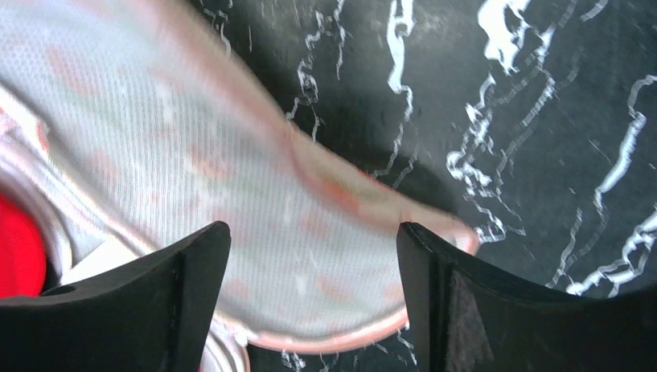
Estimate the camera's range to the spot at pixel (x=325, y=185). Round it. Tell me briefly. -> About 0.21m from the camera.
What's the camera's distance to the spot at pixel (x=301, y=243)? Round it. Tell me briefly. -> Depth: 0.23m.
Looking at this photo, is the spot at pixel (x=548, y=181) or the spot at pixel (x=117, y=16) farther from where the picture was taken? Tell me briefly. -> the spot at pixel (x=548, y=181)
